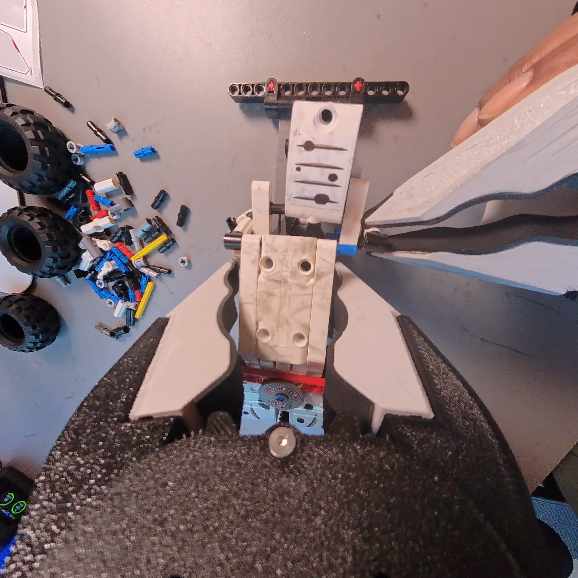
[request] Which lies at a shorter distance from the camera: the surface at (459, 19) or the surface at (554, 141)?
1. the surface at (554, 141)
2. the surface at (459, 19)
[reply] 1.
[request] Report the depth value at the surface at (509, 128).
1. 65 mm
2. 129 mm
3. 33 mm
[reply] 1.
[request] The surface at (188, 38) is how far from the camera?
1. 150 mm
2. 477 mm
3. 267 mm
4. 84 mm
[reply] 1.
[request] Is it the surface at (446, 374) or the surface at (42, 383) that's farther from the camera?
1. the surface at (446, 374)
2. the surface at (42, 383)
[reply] 2.
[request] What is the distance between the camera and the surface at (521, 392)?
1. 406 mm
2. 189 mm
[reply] 2.
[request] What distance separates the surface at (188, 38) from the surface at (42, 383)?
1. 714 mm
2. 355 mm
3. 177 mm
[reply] 2.
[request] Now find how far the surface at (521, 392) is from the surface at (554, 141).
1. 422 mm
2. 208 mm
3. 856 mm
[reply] 2.
